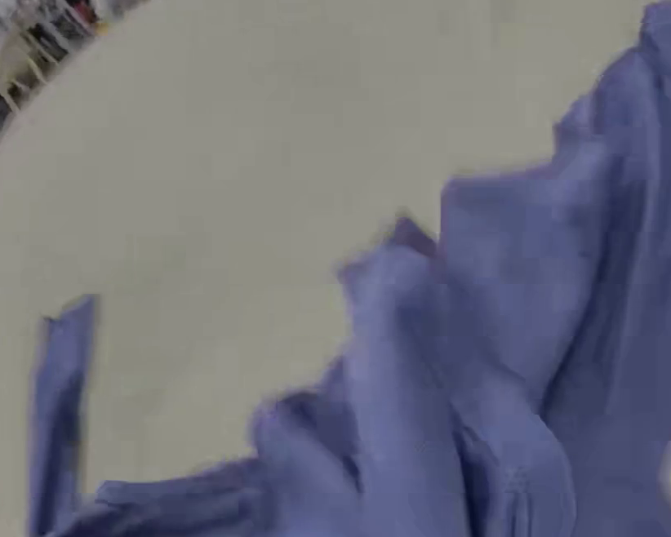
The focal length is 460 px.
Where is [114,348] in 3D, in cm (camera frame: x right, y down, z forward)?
(-17.9, 5.3, 34.9)

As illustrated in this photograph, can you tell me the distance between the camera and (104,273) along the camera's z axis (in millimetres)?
412

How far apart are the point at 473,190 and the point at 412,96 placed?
0.111 m

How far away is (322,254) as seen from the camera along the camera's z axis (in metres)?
0.286

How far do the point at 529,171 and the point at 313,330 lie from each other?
0.498 ft

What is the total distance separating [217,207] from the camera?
1.198 ft

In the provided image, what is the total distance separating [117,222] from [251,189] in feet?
0.585

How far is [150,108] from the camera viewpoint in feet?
1.834

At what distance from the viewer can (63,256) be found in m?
0.484

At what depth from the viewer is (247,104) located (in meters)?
0.431

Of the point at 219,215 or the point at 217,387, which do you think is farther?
the point at 219,215

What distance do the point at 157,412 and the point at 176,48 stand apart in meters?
0.574

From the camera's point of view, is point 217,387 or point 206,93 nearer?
point 217,387

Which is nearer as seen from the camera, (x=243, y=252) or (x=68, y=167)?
(x=243, y=252)

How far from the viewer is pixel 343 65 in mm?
392

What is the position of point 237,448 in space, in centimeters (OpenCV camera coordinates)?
(-5.9, 9.8, 24.8)

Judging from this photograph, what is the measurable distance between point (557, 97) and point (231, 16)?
0.516 metres

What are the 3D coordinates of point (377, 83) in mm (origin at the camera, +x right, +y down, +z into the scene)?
(26, -147, 355)

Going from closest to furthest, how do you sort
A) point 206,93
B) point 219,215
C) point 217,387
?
point 217,387
point 219,215
point 206,93

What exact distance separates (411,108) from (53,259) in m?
0.429

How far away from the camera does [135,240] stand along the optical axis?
40.7 cm

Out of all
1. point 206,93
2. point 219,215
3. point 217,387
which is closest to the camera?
point 217,387

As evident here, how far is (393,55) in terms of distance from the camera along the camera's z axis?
369mm
